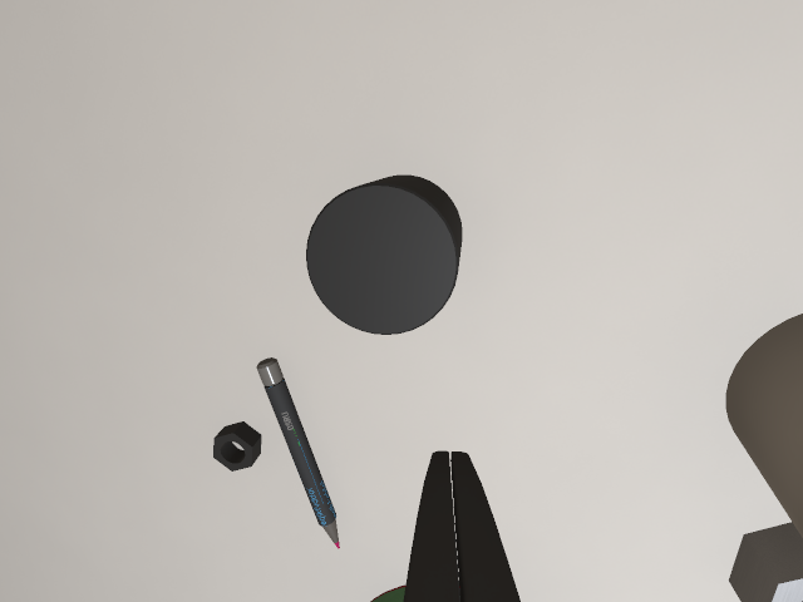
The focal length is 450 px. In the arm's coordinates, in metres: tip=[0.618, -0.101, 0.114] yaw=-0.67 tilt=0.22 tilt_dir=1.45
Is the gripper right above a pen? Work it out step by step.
Pen: pixel (299, 445)
Spot straight below the gripper: (456, 374)
Gap right in the image ≈ -0.058 m
Gap up in the image ≈ -0.032 m
Image right, in the arm's axes = (cos(yaw), sin(yaw)) = (cos(-0.67), sin(-0.67)) = (0.784, -0.621)
Image up, in the arm's axes = (-sin(yaw), cos(yaw)) = (0.621, 0.784)
Move = gap right × image right + gap up × image up = -0.058 × (0.784, -0.621) + (-0.032) × (0.621, 0.784) = (-0.065, 0.011) m
Goal = tip + move = (0.618, -0.101) + (-0.065, 0.011) = (0.553, -0.090) m
Distance to move = √((-0.065)² + 0.011²) = 0.066 m
Lined up (within 0.02 m)? 0.066 ≥ 0.02, so no
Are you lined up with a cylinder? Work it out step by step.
Cylinder: pixel (385, 253)
Spot straight below the gripper: (456, 374)
Gap right in the image ≈ -0.017 m
Gap up in the image ≈ 0.053 m
Image right, in the arm's axes = (cos(yaw), sin(yaw)) = (cos(-0.67), sin(-0.67)) = (0.784, -0.621)
Image up, in the arm's axes = (-sin(yaw), cos(yaw)) = (0.621, 0.784)
Move = gap right × image right + gap up × image up = -0.017 × (0.784, -0.621) + 0.053 × (0.621, 0.784) = (0.020, 0.052) m
Goal = tip + move = (0.618, -0.101) + (0.020, 0.052) = (0.638, -0.049) m
Distance to move = √(0.020² + 0.052²) = 0.056 m
Lined up (within 0.02 m)? 0.056 ≥ 0.02, so no
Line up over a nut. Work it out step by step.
Nut: pixel (233, 452)
Spot straight below the gripper: (456, 374)
Gap right in the image ≈ -0.087 m
Gap up in the image ≈ -0.041 m
Image right, in the arm's axes = (cos(yaw), sin(yaw)) = (cos(-0.67), sin(-0.67)) = (0.784, -0.621)
Image up, in the arm's axes = (-sin(yaw), cos(yaw)) = (0.621, 0.784)
Move = gap right × image right + gap up × image up = -0.087 × (0.784, -0.621) + (-0.041) × (0.621, 0.784) = (-0.094, 0.022) m
Goal = tip + move = (0.618, -0.101) + (-0.094, 0.022) = (0.524, -0.079) m
Distance to move = √((-0.094)² + 0.022²) = 0.097 m
Already lined up (within 0.02 m)? 0.097 ≥ 0.02, so no
